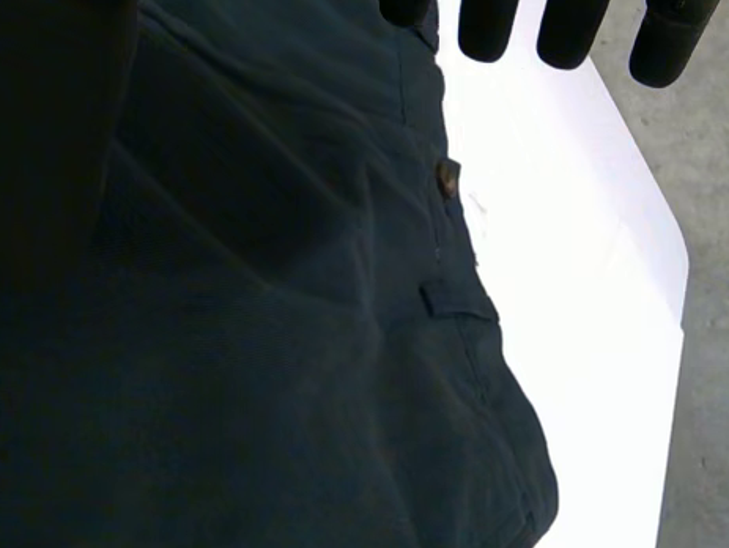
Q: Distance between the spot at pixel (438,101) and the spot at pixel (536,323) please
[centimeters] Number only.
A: 13.9
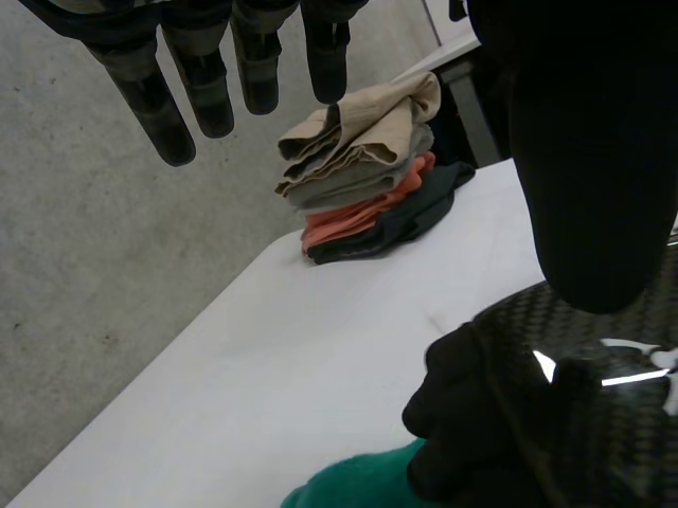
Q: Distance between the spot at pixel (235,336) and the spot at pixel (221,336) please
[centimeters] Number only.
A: 3.8
